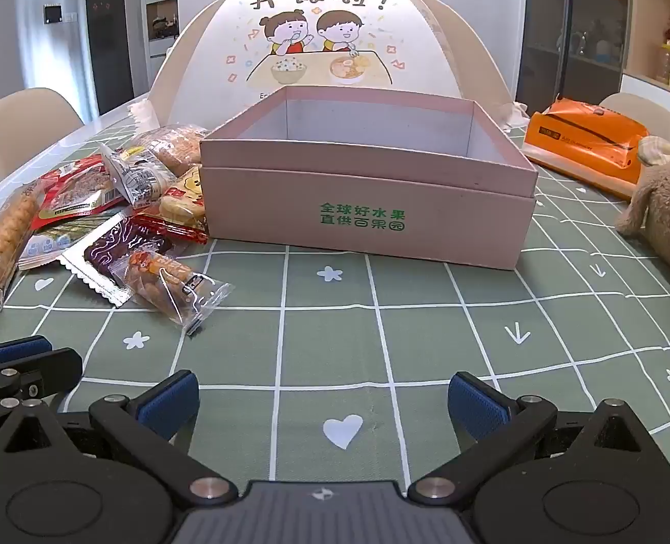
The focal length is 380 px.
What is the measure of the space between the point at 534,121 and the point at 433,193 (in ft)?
0.936

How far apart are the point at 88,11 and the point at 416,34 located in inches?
136.13

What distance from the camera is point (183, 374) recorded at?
11.2 centimetres

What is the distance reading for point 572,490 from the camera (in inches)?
1.81

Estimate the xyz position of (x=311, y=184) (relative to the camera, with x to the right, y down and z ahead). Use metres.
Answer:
(-0.013, -0.050, 0.213)

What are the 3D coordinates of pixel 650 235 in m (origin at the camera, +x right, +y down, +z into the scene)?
(0.275, -0.035, 0.247)

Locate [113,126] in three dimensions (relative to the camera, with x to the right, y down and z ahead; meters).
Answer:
(-0.382, -0.259, 0.551)

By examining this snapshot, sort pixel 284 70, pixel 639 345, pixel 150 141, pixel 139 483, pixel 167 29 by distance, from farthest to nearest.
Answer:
pixel 167 29, pixel 284 70, pixel 150 141, pixel 639 345, pixel 139 483

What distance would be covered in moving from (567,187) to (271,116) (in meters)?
0.311

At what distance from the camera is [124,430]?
63 millimetres

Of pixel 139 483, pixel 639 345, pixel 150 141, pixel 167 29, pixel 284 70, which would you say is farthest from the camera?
pixel 167 29

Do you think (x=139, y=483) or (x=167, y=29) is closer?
(x=139, y=483)

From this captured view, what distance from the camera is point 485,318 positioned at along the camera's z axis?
188mm

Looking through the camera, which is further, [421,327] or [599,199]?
[599,199]

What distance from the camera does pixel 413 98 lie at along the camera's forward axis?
34.7 centimetres

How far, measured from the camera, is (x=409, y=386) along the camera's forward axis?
0.505 feet

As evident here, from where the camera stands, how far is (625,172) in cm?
30.7

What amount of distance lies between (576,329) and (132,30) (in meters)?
4.434

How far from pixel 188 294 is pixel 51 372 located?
0.080 metres

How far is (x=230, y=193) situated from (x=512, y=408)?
0.193 m

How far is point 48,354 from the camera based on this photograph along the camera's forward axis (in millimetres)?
119

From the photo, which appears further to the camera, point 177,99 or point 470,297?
point 177,99

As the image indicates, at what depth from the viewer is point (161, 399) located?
0.091 m
